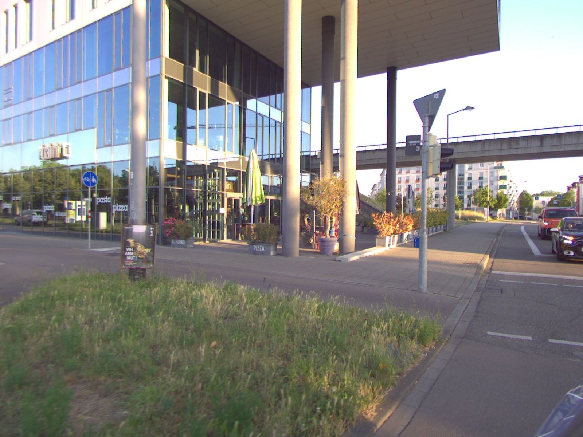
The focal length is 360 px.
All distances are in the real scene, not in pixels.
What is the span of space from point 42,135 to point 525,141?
32012 mm

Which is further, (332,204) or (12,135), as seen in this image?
(12,135)

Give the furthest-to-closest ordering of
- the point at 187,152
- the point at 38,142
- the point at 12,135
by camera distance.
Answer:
1. the point at 12,135
2. the point at 38,142
3. the point at 187,152

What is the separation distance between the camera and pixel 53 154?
19.7 m

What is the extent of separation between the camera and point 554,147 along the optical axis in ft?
84.6

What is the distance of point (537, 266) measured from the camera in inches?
423

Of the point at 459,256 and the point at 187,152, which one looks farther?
the point at 187,152

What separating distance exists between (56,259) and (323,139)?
11.9 meters

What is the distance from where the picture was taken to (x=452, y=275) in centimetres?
908

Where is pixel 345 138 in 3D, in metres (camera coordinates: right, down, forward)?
(1.95, -2.76, 12.98)

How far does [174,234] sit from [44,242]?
6.44m

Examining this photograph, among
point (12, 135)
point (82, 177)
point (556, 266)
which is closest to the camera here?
point (556, 266)

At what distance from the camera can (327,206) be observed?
1299cm

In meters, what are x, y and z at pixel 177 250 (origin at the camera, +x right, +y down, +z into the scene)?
(-4.20, 1.12, 13.26)

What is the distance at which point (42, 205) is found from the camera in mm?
20753

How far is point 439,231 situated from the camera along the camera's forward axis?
962 inches

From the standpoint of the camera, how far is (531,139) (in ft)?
86.9

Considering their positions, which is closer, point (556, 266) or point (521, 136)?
point (556, 266)

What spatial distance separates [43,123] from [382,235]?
19946mm

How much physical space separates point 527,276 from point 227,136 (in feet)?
48.2

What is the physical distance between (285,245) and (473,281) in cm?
602

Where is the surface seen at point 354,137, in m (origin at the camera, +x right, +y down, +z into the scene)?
(2.26, -2.79, 12.98)

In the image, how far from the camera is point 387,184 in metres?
23.5
